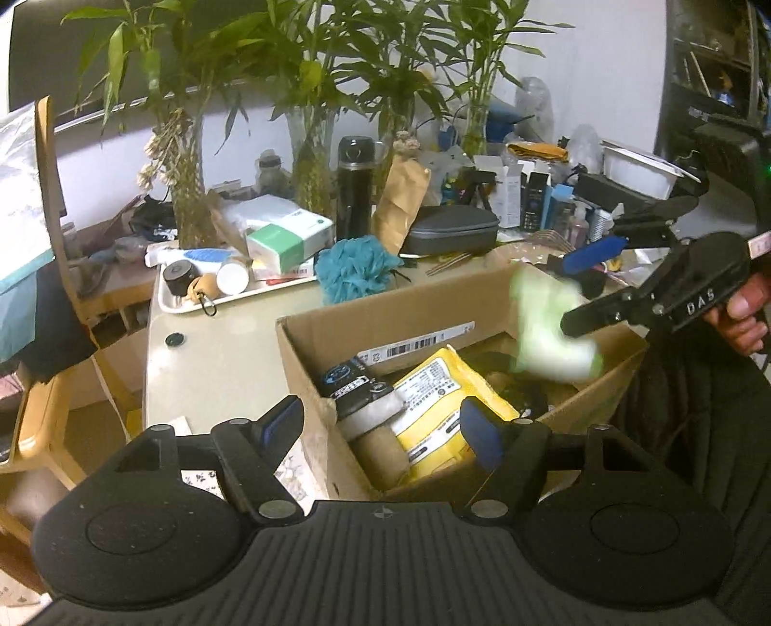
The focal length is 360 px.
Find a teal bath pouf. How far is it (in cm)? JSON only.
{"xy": [353, 275], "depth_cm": 50.9}
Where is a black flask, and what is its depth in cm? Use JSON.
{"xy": [356, 186], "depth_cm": 57.5}
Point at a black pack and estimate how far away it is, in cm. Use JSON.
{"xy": [353, 383], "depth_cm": 25.1}
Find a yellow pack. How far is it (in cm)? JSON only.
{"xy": [444, 400], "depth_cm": 24.6}
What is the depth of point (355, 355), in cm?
29.8
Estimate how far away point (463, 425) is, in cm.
13.0
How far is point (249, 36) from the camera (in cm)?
41.9
